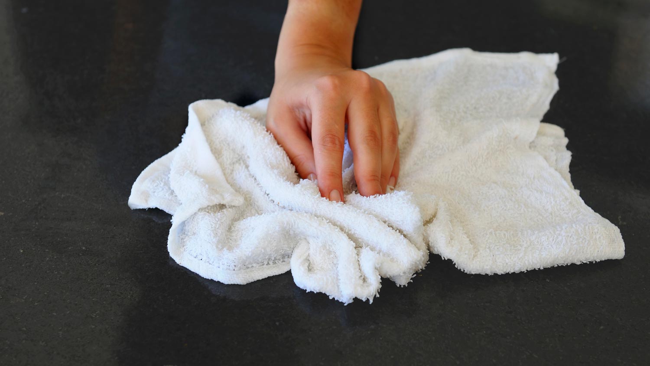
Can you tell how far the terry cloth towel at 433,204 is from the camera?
about 63.8 cm
